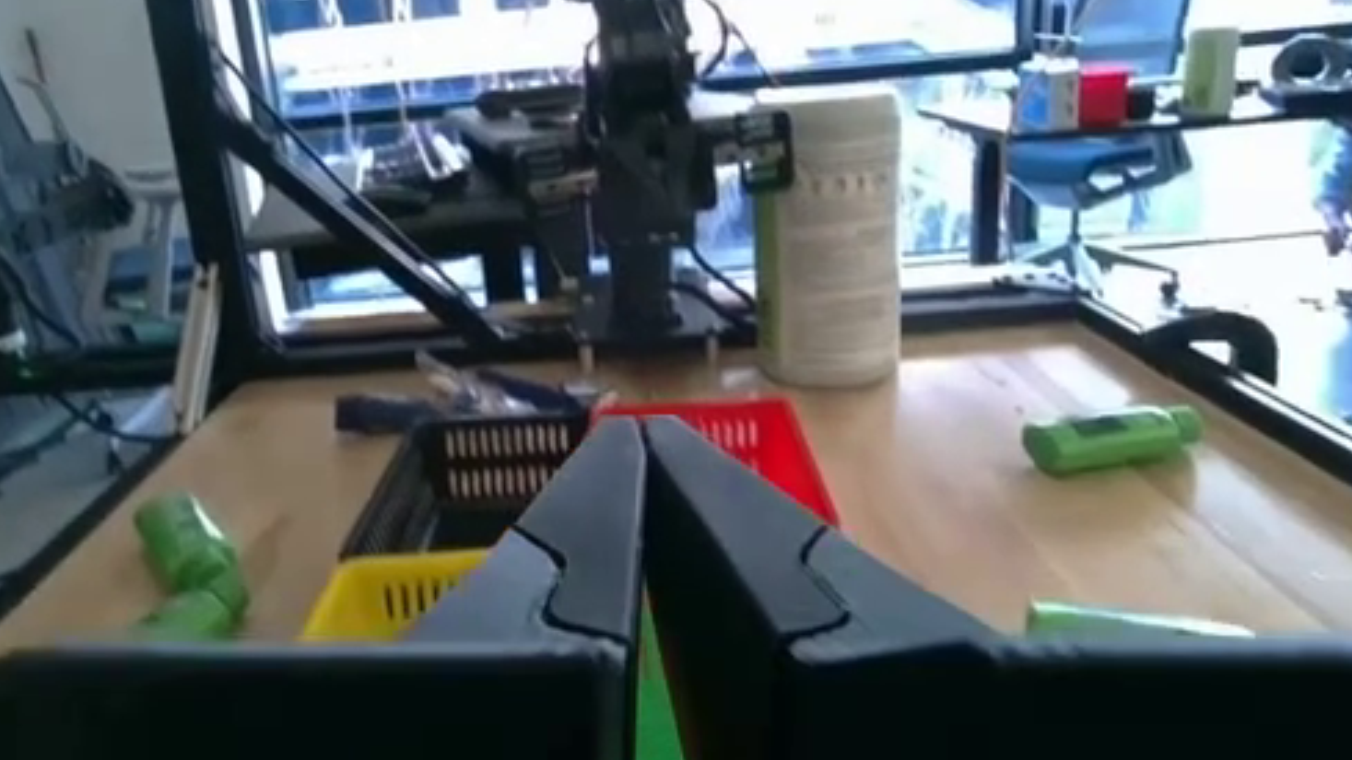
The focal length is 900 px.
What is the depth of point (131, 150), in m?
3.503
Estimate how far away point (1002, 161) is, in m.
2.451
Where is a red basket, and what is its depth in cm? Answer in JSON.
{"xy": [747, 426], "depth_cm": 51.9}
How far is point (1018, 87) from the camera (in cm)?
234.9
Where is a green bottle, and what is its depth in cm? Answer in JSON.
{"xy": [1129, 435], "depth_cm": 51.3}
